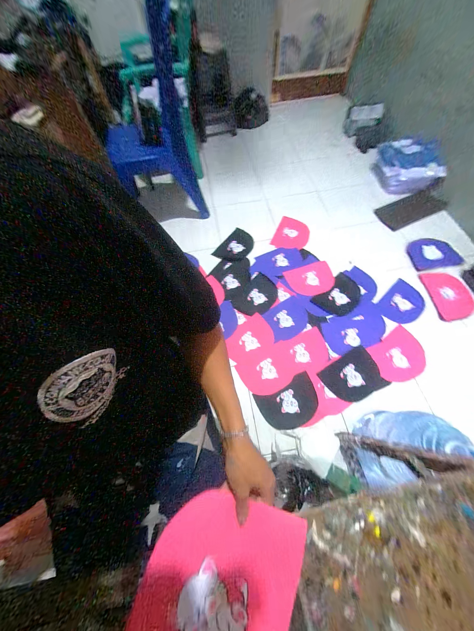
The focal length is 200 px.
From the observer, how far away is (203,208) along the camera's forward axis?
1448 millimetres

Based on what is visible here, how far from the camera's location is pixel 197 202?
1419mm

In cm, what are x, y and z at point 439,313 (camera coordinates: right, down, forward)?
(119.3, -1.0, 120.2)

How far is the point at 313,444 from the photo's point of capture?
87.2 cm

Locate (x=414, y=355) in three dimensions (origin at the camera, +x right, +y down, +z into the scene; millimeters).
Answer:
(902, 202, 1032)

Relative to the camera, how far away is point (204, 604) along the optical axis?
28.4 cm

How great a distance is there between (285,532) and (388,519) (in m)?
0.16

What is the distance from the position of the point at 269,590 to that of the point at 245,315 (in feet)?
3.12

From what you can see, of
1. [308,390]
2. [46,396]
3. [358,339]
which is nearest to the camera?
[46,396]

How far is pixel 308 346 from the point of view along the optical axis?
1.08 metres

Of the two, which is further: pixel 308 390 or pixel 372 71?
pixel 372 71

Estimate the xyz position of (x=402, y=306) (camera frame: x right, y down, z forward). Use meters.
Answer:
(0.936, -0.052, 1.151)

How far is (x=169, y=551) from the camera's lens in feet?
1.00

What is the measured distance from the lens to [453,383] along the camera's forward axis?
1.06 m

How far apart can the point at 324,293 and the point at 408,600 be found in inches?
43.08

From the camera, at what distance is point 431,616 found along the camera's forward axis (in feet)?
0.89

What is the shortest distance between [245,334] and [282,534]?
83.3 centimetres

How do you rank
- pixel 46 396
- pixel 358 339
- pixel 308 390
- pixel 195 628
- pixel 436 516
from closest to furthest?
pixel 46 396, pixel 195 628, pixel 436 516, pixel 308 390, pixel 358 339

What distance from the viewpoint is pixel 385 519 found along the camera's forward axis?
1.034ft

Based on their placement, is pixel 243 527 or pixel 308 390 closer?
pixel 243 527

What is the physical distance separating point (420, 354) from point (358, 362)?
0.31 metres

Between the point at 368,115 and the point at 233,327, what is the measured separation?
2250 mm
